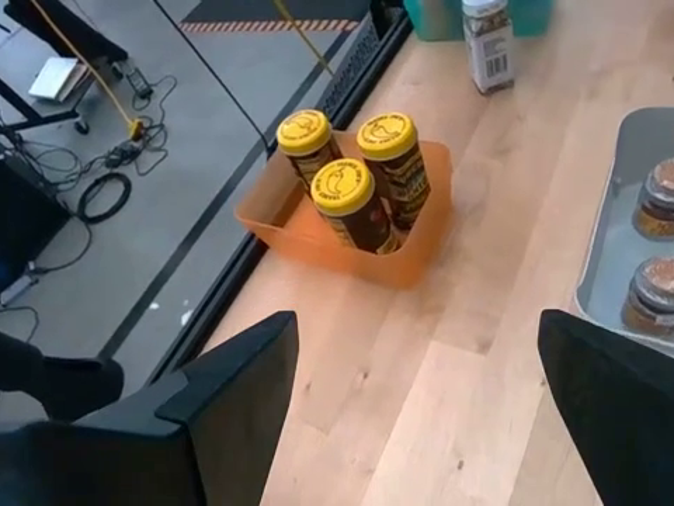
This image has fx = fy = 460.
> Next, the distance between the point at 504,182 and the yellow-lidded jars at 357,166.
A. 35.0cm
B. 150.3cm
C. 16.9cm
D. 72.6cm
C
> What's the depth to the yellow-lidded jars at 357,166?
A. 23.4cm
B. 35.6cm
B
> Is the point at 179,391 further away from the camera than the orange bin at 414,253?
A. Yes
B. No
B
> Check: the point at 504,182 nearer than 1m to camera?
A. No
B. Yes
B
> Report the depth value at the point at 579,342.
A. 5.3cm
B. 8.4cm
B
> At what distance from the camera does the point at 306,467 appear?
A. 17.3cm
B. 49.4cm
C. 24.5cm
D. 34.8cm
D
